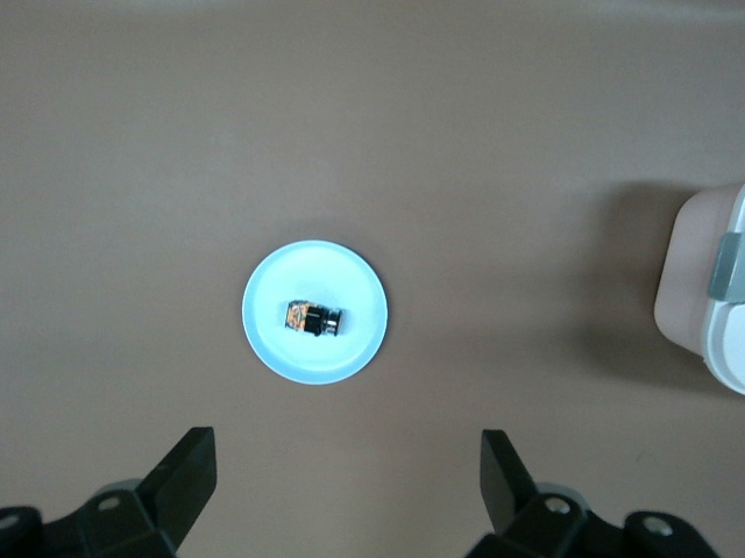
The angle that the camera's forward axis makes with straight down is 7 degrees.
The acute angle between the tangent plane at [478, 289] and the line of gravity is 90 degrees.
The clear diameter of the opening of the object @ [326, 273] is 6.9 inches.
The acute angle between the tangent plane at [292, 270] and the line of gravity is 87 degrees.
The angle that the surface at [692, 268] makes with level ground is 81 degrees.
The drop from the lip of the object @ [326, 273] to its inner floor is 0.5 inches.
